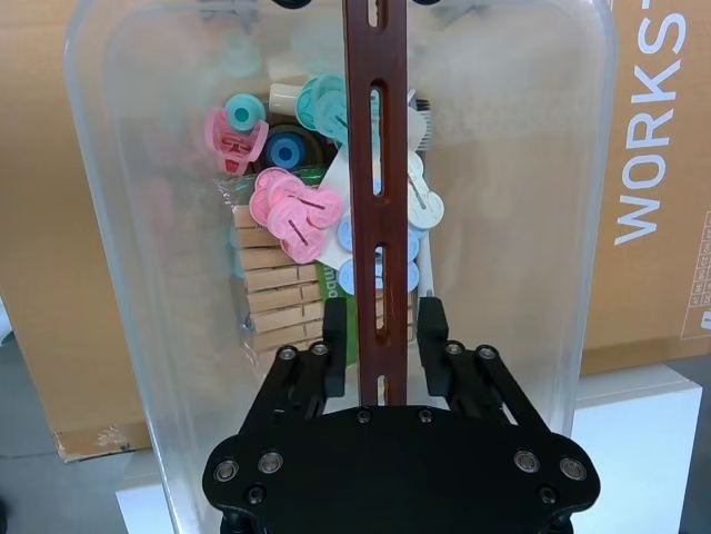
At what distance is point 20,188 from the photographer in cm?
29.2

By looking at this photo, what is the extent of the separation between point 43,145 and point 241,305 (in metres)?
0.169

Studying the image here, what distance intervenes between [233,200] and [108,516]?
1032mm

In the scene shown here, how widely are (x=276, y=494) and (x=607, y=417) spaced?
379 mm

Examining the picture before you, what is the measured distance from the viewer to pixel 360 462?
10.8 cm

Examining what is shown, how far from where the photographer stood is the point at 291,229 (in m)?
0.264

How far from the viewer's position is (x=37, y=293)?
12.38 inches

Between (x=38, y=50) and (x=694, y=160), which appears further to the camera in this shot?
(x=694, y=160)

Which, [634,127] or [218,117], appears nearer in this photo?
[218,117]

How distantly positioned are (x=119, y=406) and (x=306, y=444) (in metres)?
0.302

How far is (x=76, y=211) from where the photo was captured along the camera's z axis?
302 mm

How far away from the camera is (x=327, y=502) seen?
99 mm

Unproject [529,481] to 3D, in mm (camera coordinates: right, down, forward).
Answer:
(42, 50, 102)

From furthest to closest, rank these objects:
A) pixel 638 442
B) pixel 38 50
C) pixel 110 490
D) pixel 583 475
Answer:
pixel 110 490
pixel 638 442
pixel 38 50
pixel 583 475

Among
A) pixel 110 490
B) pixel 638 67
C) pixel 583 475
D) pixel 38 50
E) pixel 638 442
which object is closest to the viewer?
pixel 583 475

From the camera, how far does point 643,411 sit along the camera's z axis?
1.263ft

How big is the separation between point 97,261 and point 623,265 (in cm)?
42.4

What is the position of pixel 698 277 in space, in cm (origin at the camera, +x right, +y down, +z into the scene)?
(31.1, 0.9, 38.9)

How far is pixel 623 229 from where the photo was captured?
36.3cm

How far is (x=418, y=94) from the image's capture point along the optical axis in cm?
29.6

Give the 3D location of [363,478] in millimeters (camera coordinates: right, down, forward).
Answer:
(3, 51, 104)

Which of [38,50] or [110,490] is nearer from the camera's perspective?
[38,50]

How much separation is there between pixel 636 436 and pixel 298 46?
0.430 m
